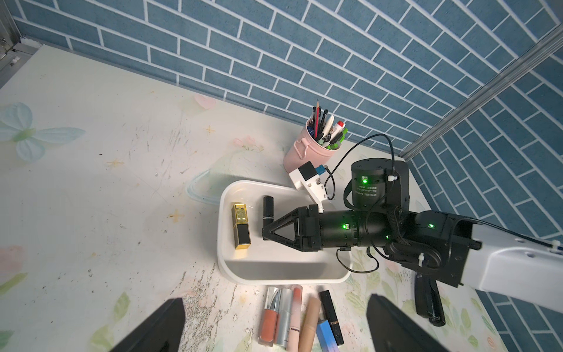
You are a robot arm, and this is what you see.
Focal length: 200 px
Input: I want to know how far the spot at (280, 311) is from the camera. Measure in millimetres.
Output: around 316 mm
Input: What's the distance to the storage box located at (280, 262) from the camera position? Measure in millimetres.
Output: around 372 mm
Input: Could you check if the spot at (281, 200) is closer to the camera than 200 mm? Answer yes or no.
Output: no
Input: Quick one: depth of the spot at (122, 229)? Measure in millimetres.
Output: around 297 mm
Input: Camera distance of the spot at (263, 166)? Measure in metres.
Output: around 0.477 m
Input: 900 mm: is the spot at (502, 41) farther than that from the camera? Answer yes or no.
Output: no
